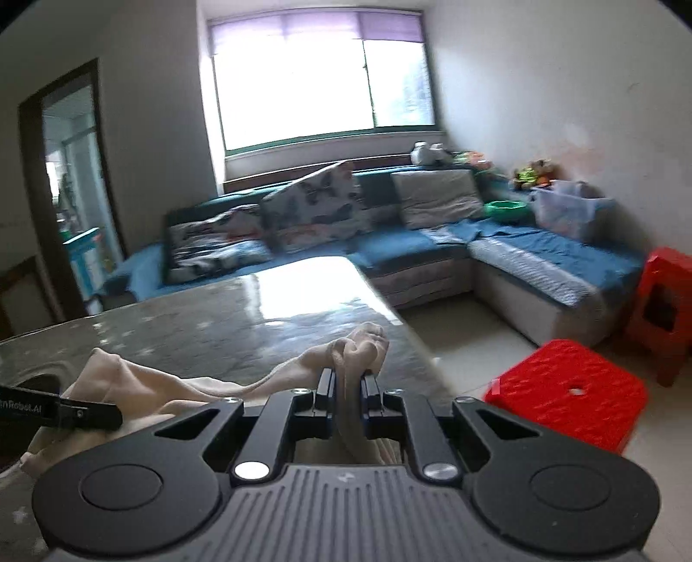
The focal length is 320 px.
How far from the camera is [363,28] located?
7.351ft

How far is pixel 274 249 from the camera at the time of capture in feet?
6.262

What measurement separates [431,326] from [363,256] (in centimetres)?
49.2

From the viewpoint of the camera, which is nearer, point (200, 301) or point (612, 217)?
point (200, 301)

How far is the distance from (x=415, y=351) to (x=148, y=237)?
2.227 metres

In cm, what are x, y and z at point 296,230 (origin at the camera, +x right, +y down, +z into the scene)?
(-30.1, -42.4, 192.1)

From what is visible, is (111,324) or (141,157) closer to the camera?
(111,324)

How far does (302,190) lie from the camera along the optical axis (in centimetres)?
191.0

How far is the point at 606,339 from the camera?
113.4 cm

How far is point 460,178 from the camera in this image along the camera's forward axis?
6.803 ft

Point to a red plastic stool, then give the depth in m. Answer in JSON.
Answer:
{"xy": [567, 392], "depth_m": 0.466}

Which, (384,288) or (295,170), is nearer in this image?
(384,288)

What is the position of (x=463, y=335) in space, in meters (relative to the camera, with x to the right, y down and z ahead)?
(0.560, 0.169, 1.460)

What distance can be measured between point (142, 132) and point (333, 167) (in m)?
1.366

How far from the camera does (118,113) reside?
1520mm

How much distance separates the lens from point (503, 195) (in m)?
2.002

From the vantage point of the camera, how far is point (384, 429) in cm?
9.3

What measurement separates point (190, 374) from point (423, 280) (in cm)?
143.7
